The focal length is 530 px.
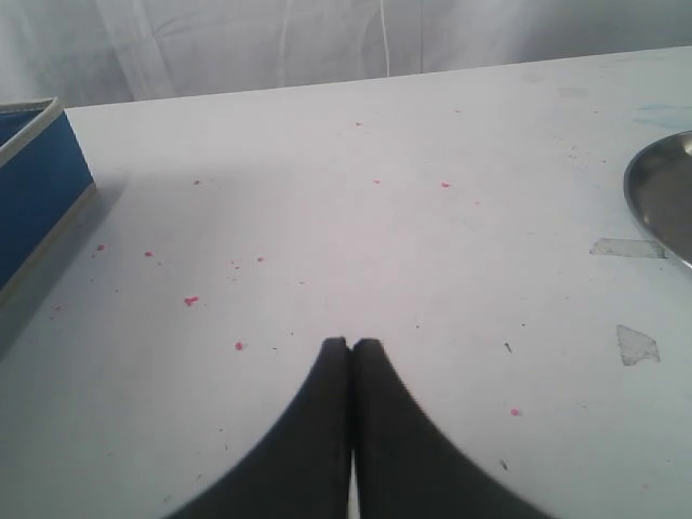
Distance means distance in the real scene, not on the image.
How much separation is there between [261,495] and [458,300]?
0.31m

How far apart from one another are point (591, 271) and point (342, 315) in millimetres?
176

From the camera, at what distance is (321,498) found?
6.2cm

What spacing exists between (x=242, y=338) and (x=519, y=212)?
242 mm

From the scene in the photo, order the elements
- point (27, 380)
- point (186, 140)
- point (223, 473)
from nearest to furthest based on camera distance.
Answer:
point (223, 473) < point (27, 380) < point (186, 140)

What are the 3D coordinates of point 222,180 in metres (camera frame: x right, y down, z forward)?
(-0.121, -0.055, 0.525)

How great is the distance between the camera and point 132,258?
0.43m

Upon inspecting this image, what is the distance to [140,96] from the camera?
0.82 m

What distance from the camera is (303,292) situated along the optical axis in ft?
1.24

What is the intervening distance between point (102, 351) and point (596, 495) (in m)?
0.30

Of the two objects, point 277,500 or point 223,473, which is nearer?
point 277,500

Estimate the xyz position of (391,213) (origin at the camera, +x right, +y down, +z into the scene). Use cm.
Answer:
(4.0, -1.8, 44.9)

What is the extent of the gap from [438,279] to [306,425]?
0.31 meters

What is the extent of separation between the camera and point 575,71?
673 mm

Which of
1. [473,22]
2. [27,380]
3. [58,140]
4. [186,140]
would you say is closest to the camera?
[27,380]

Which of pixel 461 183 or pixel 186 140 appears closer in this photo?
pixel 461 183

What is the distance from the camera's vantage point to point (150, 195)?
511mm

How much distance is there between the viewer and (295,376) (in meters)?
0.32

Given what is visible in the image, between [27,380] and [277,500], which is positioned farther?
[27,380]

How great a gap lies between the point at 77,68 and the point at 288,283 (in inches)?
24.15

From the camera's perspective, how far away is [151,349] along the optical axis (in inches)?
13.77

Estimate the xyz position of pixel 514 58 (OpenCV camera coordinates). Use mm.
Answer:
(242, -252, 767)

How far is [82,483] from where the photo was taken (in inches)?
11.00
